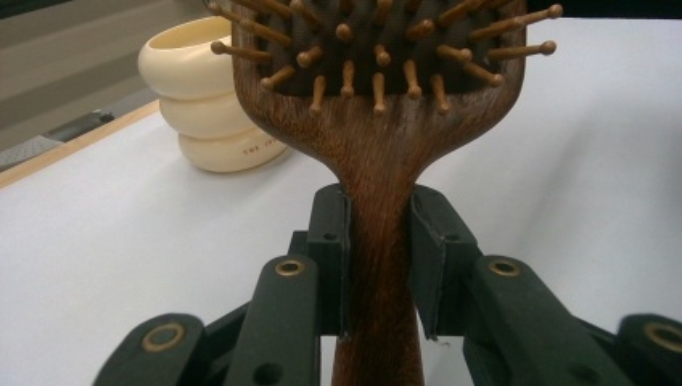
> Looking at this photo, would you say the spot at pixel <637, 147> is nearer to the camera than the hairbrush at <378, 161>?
no
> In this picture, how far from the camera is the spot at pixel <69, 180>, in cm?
about 31.6 cm
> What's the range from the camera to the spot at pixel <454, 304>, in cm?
about 6.7 cm
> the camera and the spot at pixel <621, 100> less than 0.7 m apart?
yes
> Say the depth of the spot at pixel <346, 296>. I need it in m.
about 0.072 m
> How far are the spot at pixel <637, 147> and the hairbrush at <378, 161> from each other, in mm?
about 254 mm
